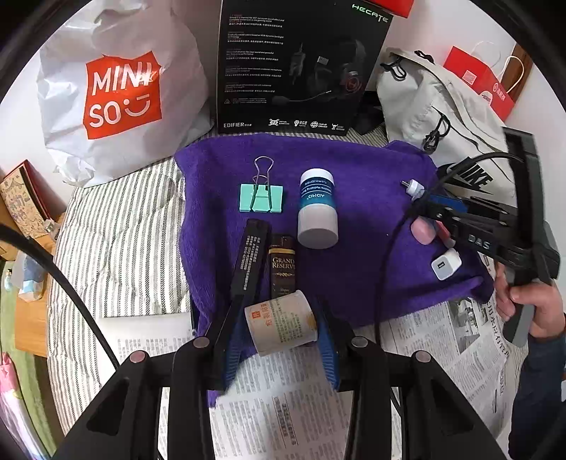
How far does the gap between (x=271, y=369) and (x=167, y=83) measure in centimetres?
26.4

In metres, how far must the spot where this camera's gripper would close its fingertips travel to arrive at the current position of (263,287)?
0.05

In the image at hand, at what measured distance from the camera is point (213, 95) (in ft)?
0.76

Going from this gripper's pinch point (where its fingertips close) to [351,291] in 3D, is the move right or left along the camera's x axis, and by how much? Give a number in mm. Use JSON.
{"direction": "right", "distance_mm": 66}

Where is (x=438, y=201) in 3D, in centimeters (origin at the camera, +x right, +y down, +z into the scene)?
(18.4, -5.2, 19.7)

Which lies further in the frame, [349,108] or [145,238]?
[349,108]

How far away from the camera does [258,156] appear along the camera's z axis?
23.3 cm

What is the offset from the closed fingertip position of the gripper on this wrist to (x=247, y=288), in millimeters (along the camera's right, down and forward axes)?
(-25, -1, 36)

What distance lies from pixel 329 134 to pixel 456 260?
0.875 ft

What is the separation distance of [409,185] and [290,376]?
280mm

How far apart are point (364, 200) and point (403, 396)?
22.7cm

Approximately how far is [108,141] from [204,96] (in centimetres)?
13.1

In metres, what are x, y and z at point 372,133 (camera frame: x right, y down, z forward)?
(0.180, -0.217, 0.352)

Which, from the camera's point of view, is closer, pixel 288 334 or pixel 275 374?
pixel 288 334

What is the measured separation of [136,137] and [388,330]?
32.3cm

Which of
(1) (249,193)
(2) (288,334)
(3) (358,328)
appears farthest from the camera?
(1) (249,193)

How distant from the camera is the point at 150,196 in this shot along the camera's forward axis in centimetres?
21.4

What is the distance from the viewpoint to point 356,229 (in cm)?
22.4

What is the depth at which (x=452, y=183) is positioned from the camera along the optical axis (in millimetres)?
282

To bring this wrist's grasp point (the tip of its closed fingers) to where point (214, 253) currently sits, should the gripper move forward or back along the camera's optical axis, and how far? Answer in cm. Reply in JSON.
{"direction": "forward", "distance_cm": 3.9}

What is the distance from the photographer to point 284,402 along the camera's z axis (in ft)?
0.46

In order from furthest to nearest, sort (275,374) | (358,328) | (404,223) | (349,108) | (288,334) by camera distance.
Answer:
(349,108) → (404,223) → (358,328) → (275,374) → (288,334)

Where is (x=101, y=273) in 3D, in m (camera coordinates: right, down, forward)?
(-0.181, 0.028, 0.164)

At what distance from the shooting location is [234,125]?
0.27 m

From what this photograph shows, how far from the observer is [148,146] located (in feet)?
0.64

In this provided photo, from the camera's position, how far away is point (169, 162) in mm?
241

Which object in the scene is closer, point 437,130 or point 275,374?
point 275,374
